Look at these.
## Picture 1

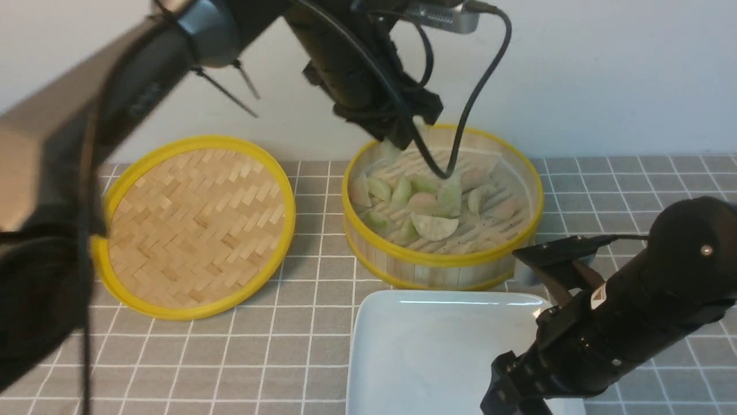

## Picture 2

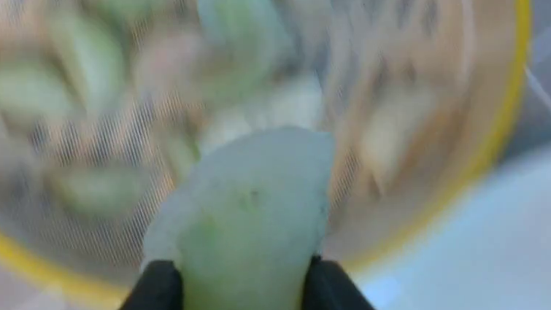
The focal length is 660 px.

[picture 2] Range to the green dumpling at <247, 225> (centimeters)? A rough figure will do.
12

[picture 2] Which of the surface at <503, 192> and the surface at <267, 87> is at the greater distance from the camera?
surface at <503, 192>

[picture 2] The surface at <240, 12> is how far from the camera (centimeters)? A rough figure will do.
27

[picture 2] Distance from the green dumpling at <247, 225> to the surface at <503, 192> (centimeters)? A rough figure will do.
24

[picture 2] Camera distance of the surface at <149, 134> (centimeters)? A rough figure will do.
27

